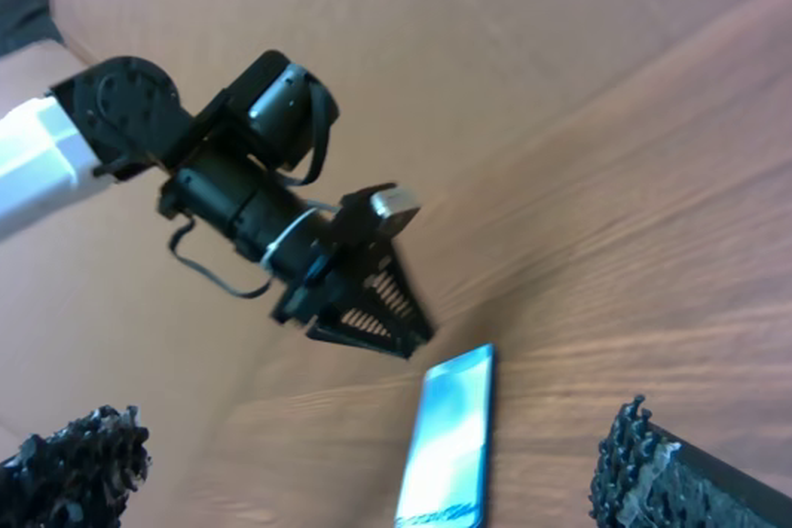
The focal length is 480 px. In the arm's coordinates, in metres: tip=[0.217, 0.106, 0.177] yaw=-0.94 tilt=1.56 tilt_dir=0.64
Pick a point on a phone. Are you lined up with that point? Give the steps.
Phone: pixel (446, 466)
Going straight down, the gripper lands: below the image
Gap right in the image ≈ -0.128 m
Gap up in the image ≈ 0.183 m
Image right, in the arm's axes = (cos(yaw), sin(yaw)) = (cos(-0.94), sin(-0.94)) = (0.590, -0.808)
Image up, in the arm's axes = (-sin(yaw), cos(yaw)) = (0.808, 0.590)
Move = gap right × image right + gap up × image up = -0.128 × (0.590, -0.808) + 0.183 × (0.808, 0.590) = (0.072, 0.211) m
New position = tip + move = (0.217, 0.106) + (0.072, 0.211) = (0.289, 0.317) m
Distance to move = √(0.072² + 0.211²) = 0.223 m
Lined up (within 0.02 m)? 0.223 ≥ 0.02, so no
